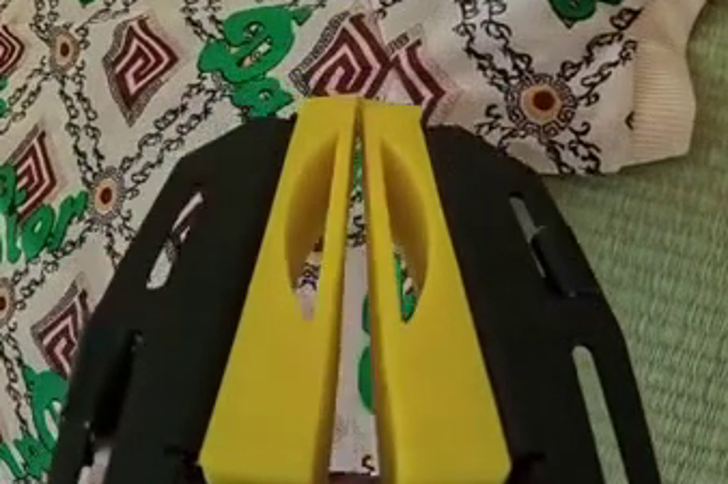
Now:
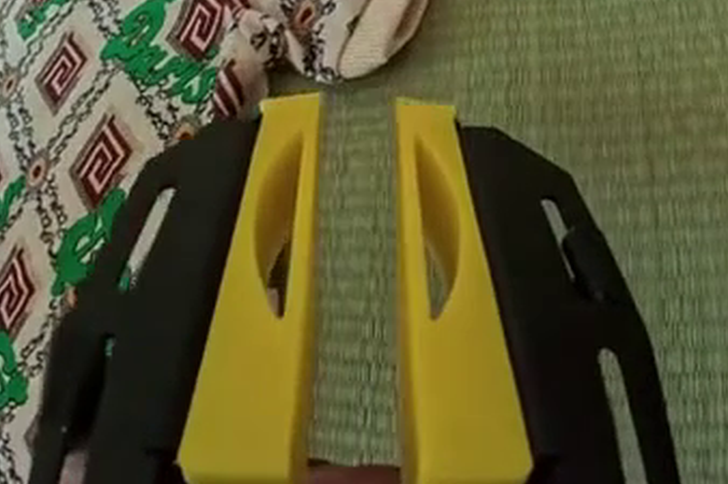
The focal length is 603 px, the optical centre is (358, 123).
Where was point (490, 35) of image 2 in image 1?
[719, 273]
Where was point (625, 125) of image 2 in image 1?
out of view
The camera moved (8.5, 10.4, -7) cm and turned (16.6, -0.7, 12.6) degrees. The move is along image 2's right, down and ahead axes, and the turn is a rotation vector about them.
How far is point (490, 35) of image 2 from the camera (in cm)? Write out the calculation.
Match in image 1: (719, 273)
Lens distortion: too large to triangulate
Depth by eye ≈ 22.8 cm
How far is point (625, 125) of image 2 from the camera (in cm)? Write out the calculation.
Match in image 1: out of view, so can't triangulate
Depth by eye ≈ 19.4 cm
